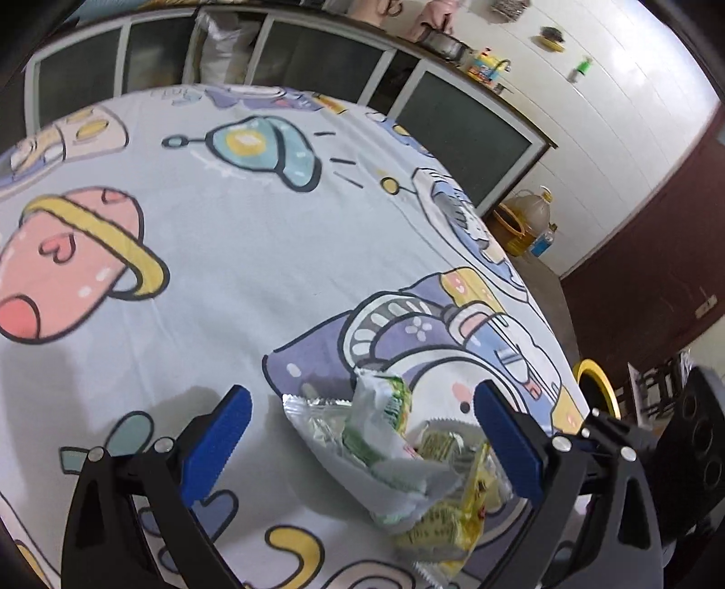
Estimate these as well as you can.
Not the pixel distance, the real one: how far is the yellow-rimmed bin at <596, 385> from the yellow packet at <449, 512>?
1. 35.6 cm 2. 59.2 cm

2

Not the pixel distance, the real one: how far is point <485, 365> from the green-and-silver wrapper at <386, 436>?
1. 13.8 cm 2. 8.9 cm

1

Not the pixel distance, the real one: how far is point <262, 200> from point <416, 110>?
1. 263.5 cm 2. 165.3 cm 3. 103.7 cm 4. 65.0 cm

3

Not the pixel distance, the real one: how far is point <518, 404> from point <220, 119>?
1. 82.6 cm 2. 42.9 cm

2

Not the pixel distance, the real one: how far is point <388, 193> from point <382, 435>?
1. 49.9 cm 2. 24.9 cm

2

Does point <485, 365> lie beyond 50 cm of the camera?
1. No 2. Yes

1

